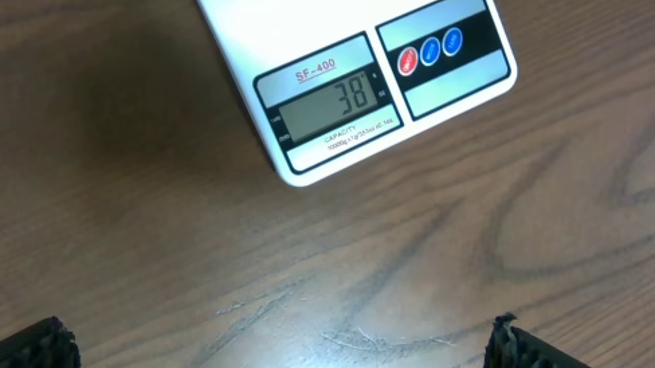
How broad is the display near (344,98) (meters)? Around 0.020 meters.
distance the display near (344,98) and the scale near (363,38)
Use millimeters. Around 34 millimeters.
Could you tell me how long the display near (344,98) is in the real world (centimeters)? Around 5.1 centimeters.
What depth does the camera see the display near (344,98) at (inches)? Around 9.1 inches.
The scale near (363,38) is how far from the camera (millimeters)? Around 233 millimeters.
